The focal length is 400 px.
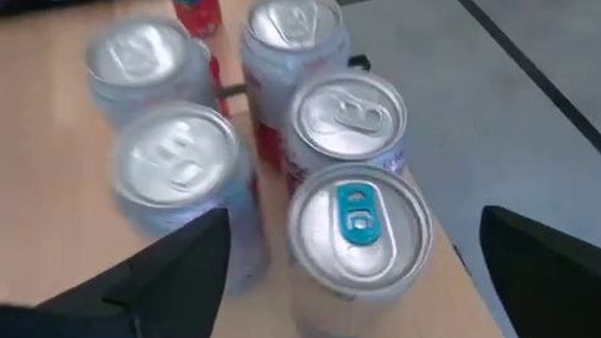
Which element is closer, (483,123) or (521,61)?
(483,123)

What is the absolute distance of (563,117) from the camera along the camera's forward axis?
5.178 ft

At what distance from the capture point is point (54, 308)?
6.2cm

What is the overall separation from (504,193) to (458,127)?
310mm

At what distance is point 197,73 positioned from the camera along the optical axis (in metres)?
0.214

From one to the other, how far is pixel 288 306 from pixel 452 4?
199.8cm

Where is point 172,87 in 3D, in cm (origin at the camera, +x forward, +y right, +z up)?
(20.6, -6.5, 4.1)

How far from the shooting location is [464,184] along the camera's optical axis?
1.405 meters

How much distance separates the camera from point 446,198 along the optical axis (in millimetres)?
1372

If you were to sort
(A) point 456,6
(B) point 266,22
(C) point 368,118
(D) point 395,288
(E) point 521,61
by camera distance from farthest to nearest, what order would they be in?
(A) point 456,6, (E) point 521,61, (B) point 266,22, (C) point 368,118, (D) point 395,288

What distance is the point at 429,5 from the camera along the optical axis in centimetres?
197.7

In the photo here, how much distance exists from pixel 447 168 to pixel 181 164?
4.578 feet

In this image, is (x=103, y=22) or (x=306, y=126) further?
(x=103, y=22)

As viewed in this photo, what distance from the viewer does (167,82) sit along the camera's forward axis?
0.203m

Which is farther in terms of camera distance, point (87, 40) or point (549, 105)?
point (549, 105)

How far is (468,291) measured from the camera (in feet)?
1.333

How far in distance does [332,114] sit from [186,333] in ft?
0.405

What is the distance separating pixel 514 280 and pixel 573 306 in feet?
0.057

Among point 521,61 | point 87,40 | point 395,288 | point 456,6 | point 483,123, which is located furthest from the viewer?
point 456,6

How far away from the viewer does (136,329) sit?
0.063 m

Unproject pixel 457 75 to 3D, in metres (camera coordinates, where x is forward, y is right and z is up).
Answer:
(1.704, 0.671, 0.402)

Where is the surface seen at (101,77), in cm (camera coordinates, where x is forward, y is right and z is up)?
(20.4, -9.9, 4.6)

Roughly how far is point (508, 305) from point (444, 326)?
333mm
